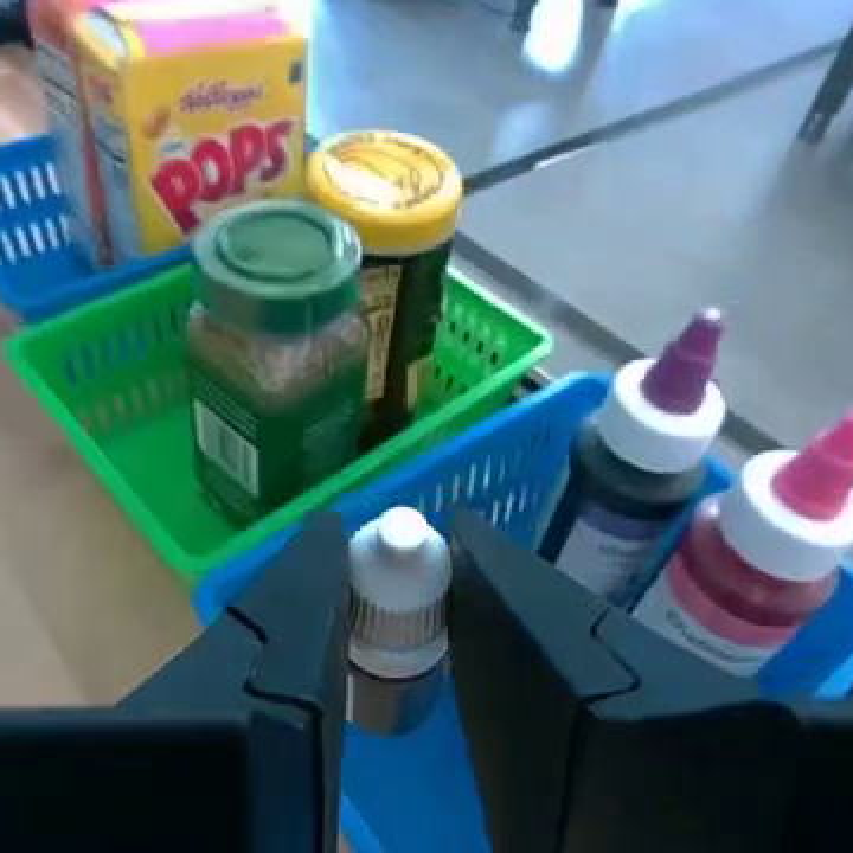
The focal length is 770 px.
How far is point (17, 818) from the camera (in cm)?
3.6
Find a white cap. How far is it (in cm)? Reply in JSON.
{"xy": [659, 439], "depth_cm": 18.4}
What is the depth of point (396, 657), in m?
0.099
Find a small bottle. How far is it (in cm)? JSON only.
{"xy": [745, 584], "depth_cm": 17.6}
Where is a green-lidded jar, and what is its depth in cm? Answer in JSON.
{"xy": [276, 318], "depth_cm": 19.6}
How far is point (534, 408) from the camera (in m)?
0.241
